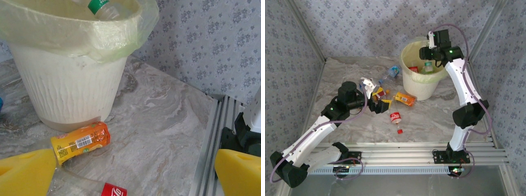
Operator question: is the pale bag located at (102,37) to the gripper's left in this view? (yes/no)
yes
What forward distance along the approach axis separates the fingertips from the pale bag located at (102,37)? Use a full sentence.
Projected onto the approach axis, the distance from the fingertips to the pale bag located at (102,37) comes to 168 millimeters.
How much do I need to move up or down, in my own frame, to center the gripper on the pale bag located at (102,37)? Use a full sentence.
In gripper coordinates, the vertical delta from the gripper's pointing axis to the pale bag located at (102,37) is 52 millimeters up.
